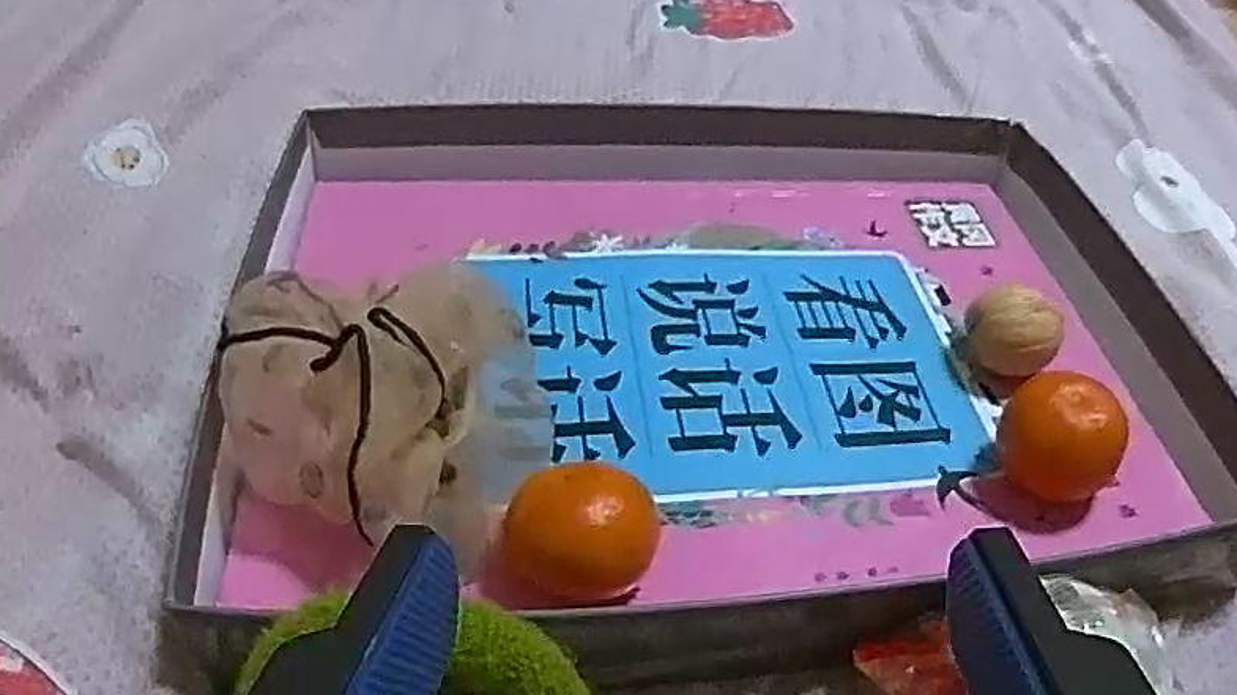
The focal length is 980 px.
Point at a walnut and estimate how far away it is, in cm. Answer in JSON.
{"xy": [1014, 330], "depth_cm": 30.8}
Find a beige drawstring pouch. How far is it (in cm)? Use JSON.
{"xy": [333, 394], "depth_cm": 21.6}
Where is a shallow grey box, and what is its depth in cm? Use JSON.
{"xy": [1119, 249], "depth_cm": 34.6}
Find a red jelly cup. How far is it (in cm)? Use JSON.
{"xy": [908, 676], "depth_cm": 20.1}
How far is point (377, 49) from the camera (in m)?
0.444
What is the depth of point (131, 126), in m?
0.351
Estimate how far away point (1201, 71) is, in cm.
56.2
